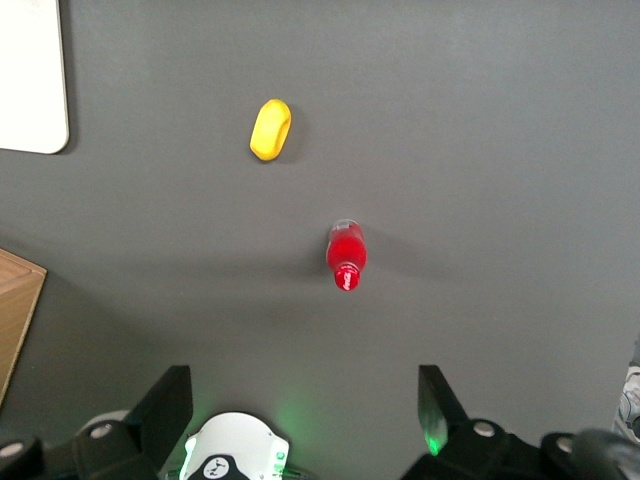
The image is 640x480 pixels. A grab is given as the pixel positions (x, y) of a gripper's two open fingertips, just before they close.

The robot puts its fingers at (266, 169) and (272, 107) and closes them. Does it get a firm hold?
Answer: No

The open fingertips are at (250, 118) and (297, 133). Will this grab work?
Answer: Yes

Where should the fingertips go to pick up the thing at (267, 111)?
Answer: [[251, 122], [292, 137]]

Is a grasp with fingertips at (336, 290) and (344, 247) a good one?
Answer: Yes

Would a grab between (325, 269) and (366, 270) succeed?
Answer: Yes

